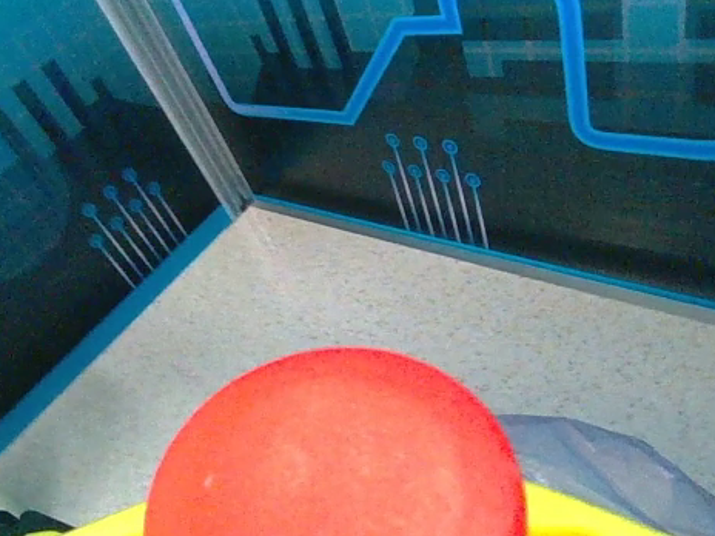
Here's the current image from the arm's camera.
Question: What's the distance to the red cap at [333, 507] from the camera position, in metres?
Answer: About 0.054m

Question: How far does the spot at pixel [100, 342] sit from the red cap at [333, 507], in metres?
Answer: About 0.814m

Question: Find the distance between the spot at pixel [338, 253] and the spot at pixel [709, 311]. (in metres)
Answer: About 0.404m

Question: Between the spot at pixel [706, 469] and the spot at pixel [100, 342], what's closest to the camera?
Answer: The spot at pixel [706, 469]

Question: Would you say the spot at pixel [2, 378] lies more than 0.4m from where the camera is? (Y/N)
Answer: Y

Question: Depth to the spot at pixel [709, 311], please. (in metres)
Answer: About 0.533m

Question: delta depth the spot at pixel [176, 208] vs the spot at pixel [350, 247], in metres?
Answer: About 0.126m

